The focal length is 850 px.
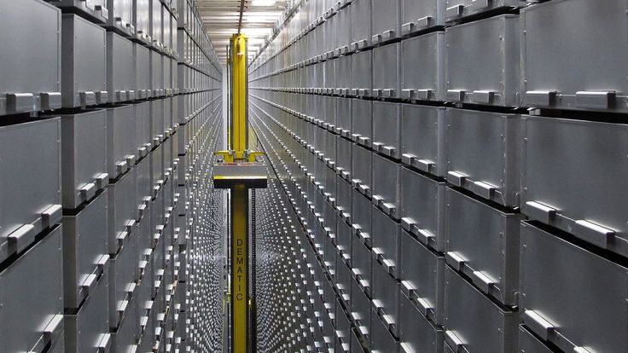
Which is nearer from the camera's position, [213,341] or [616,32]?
[616,32]

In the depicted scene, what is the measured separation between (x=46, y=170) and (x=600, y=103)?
274 centimetres

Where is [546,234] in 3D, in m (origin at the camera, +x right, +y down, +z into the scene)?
(1.13, 0.29, 4.14)

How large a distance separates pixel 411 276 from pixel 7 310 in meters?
3.76

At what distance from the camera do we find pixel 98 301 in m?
5.95

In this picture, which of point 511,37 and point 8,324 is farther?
point 511,37

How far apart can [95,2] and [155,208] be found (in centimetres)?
450

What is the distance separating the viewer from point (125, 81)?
282 inches

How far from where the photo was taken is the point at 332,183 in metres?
11.4

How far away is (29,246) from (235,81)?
62.2ft

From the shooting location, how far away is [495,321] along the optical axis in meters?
4.81

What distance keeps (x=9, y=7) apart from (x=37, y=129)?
74 cm

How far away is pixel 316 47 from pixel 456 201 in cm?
793

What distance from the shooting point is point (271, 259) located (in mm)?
23109

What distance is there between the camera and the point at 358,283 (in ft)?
30.4

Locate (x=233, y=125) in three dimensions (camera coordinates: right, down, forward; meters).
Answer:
(-2.17, -1.37, 22.84)

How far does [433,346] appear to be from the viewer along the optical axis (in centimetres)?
610

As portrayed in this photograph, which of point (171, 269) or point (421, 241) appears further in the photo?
point (171, 269)

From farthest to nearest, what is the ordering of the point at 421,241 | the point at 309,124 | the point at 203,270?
1. the point at 203,270
2. the point at 309,124
3. the point at 421,241

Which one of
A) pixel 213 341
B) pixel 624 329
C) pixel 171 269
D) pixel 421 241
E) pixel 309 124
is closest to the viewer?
pixel 624 329

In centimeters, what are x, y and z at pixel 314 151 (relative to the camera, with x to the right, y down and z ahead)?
(1, -40, 1351)

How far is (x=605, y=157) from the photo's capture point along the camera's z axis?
355cm

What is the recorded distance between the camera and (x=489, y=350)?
4.95m
